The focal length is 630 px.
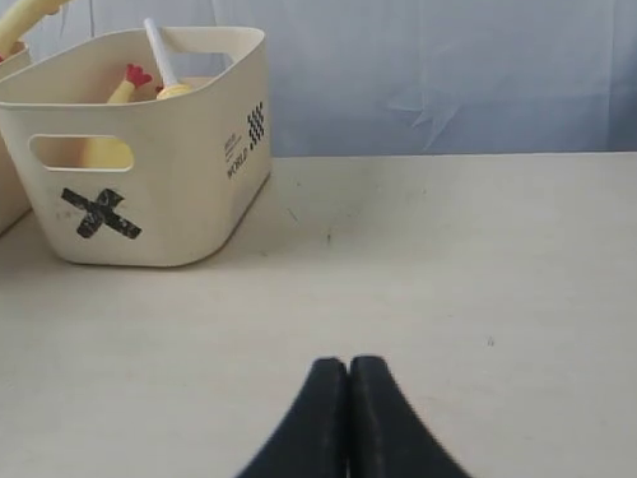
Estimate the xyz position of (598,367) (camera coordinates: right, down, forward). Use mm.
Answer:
(174, 80, 387)

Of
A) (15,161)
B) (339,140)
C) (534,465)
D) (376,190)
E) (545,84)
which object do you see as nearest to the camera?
(534,465)

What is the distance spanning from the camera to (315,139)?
0.85 meters

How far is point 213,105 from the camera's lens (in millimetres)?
484

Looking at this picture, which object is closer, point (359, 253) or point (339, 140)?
point (359, 253)

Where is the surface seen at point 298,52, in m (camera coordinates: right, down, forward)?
(-0.024, -0.232, 0.784)

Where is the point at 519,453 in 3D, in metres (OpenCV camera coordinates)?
(0.108, 0.116, 0.337)

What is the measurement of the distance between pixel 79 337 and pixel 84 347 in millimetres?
14

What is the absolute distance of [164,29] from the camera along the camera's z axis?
2.159 ft

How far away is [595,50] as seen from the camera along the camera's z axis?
2.375 ft

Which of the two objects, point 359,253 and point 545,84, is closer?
point 359,253

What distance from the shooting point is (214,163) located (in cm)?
50.5

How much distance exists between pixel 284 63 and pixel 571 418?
0.58 metres

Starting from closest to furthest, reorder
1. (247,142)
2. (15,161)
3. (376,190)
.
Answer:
(15,161) < (247,142) < (376,190)

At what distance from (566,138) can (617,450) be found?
0.54 m

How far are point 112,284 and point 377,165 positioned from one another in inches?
11.96

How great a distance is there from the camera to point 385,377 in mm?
108

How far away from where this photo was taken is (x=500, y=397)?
37.3 cm

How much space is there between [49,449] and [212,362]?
0.10m

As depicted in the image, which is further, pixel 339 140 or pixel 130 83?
pixel 339 140

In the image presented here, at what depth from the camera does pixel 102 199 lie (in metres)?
0.49

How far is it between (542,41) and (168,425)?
60.4cm

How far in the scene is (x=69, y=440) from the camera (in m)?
0.38
